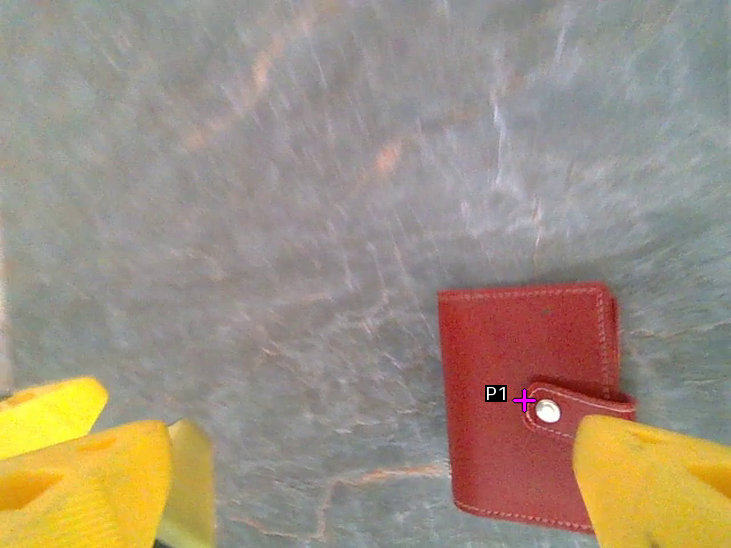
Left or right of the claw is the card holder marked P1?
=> right
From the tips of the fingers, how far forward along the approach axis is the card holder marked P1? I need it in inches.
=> 3.1
